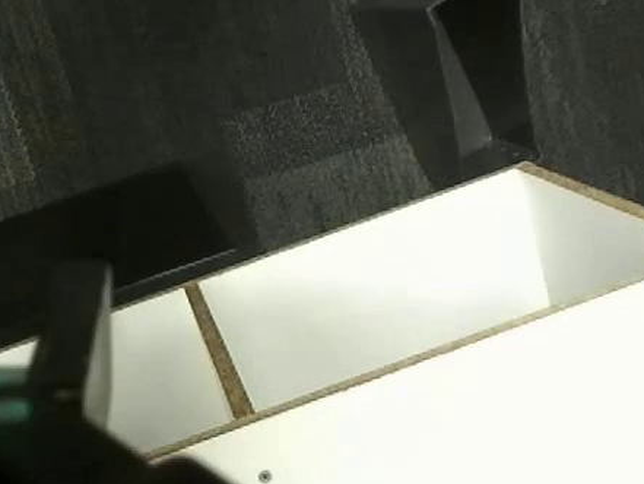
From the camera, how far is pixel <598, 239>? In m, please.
Maybe 0.810m.
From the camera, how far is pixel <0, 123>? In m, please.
Maybe 1.290m.
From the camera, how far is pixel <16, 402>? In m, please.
Maybe 0.112m.
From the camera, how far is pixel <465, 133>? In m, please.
Maybe 1.236m.
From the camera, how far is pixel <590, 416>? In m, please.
Maybe 0.650m.
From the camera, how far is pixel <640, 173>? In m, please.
Maybe 1.510m.
